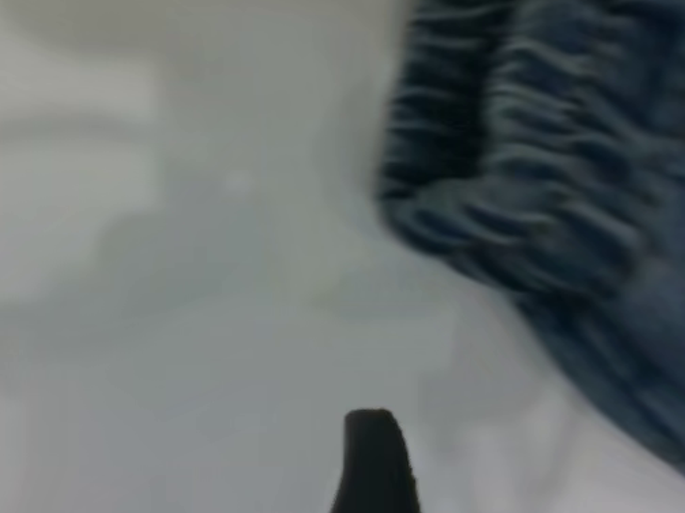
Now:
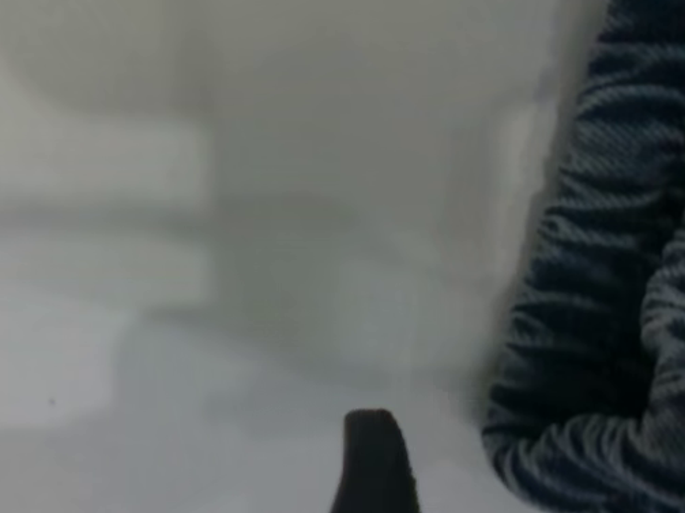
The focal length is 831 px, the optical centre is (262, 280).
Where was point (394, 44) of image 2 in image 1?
out of view
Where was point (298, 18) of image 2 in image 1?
out of view
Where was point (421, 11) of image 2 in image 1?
out of view
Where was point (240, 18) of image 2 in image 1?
out of view
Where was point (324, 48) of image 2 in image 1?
out of view
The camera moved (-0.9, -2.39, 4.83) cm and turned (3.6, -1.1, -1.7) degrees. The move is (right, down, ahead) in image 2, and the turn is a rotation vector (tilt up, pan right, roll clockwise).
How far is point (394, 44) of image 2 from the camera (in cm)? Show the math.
In image 1: out of view, so can't triangulate
Depth ≈ 12.4 cm
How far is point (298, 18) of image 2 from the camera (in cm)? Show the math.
In image 1: out of view, so can't triangulate
Depth ≈ 12.2 cm
